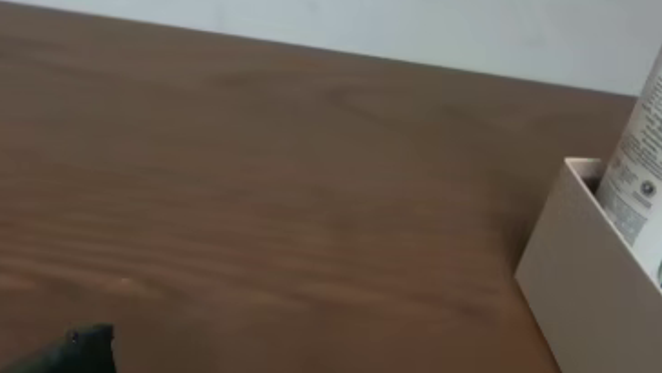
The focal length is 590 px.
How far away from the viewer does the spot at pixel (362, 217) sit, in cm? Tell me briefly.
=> The spot at pixel (362, 217) sits 40 centimetres from the camera.
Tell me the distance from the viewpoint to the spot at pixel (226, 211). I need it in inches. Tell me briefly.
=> The spot at pixel (226, 211) is at a depth of 15 inches.
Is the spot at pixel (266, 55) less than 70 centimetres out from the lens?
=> Yes.
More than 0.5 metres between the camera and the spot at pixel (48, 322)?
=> No.
